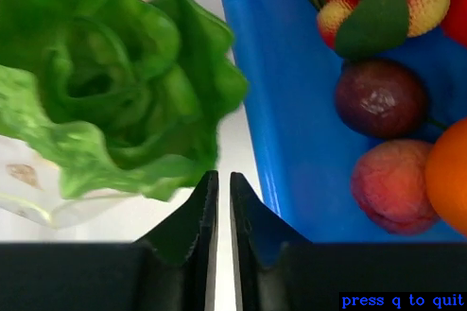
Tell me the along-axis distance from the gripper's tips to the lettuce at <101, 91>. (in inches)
1.9
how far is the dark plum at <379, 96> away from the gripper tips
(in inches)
5.9
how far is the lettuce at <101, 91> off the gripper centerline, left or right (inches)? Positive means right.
-2.3
